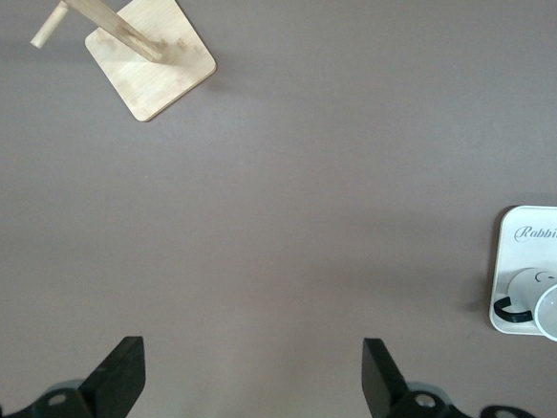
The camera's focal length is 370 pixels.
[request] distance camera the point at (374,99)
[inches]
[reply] 23.6
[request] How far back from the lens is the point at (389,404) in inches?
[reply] 4.4
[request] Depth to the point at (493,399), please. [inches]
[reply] 25.7
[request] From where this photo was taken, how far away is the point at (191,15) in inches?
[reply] 23.5
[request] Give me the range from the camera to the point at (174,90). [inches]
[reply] 23.8
